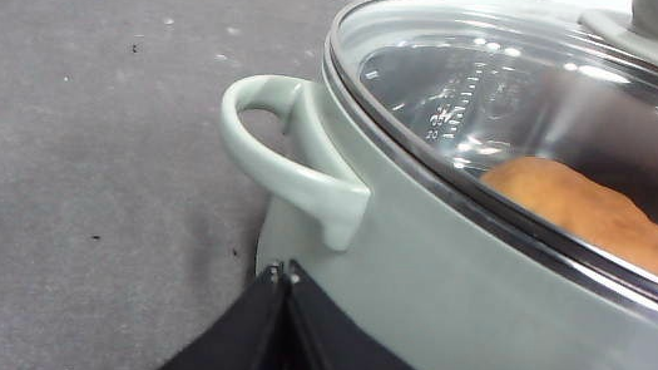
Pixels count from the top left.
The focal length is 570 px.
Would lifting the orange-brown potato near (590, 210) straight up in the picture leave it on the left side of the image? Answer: no
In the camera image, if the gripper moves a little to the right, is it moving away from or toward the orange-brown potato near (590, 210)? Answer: toward
